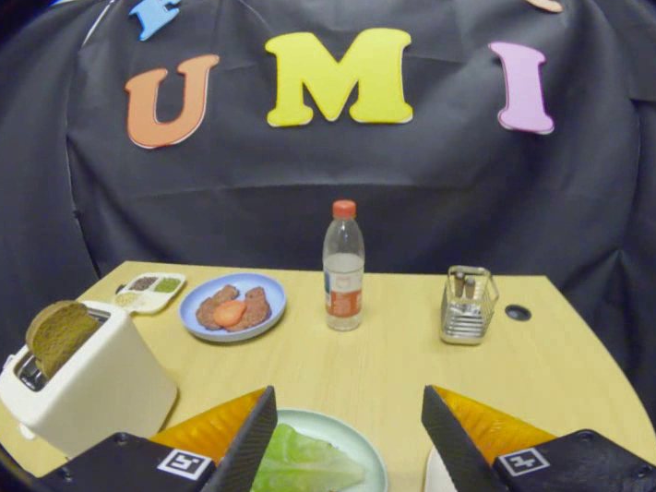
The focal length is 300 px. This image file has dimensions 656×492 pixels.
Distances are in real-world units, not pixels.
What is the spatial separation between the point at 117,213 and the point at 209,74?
1.884 feet

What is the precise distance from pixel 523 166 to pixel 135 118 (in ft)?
3.672

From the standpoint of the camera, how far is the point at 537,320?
44.3cm

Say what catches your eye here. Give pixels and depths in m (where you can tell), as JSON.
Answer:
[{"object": "metal wire holder", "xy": [469, 304]}, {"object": "dark brown bread slice", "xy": [60, 333]}, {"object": "white tray", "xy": [439, 486]}, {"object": "pale green plate", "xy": [374, 466], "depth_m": 0.216}, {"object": "small divided sauce dish", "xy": [150, 290], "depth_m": 0.607}, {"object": "white toaster", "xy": [99, 387]}]

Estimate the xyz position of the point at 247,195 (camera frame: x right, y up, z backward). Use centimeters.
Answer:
(-21.6, 15.6, -76.7)

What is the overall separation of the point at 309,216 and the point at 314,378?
495mm

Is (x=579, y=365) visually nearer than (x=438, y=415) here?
No

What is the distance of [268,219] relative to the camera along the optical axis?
78.9cm

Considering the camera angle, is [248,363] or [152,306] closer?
[248,363]

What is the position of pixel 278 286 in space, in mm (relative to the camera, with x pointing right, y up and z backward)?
(-101, -93, -591)

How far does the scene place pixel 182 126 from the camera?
0.702 m

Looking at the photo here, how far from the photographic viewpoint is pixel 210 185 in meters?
0.762

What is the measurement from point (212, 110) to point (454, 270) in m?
0.742

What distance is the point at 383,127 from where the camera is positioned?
665 millimetres

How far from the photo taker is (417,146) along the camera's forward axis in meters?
0.667

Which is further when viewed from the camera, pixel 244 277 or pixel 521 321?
pixel 244 277

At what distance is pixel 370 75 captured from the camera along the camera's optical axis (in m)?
0.608

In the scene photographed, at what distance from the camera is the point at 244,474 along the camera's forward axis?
0.075 metres
